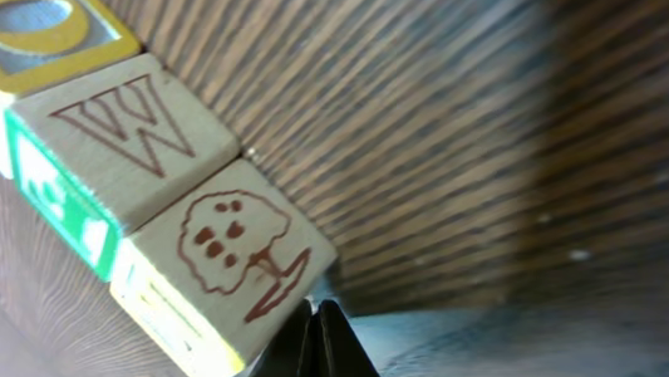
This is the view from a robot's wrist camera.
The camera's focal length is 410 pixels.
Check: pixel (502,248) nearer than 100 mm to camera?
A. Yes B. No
A
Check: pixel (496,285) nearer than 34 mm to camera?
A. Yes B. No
B
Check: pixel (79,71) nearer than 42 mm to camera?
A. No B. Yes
A
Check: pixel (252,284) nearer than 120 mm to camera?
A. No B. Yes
B
